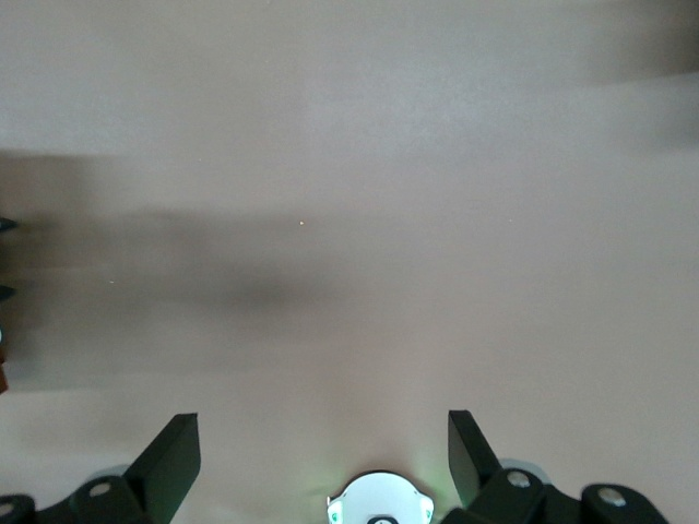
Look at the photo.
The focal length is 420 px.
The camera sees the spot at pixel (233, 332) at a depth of 68 cm.
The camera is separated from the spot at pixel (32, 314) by 68 cm.
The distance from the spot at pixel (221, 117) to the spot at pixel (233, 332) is 33 cm.
